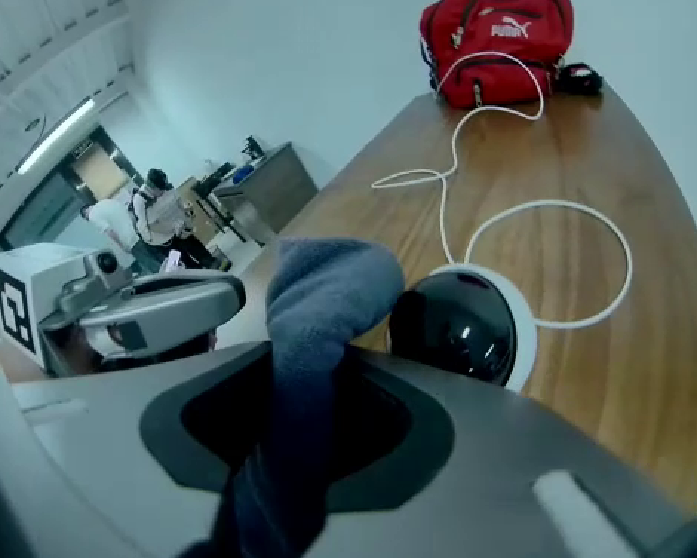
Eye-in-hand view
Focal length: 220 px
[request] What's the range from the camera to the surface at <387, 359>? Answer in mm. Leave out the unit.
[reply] 92
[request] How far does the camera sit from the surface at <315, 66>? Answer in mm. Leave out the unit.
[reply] 756
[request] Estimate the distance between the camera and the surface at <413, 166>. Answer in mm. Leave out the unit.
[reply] 381
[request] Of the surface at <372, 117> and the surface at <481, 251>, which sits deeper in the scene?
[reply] surface at <372, 117>
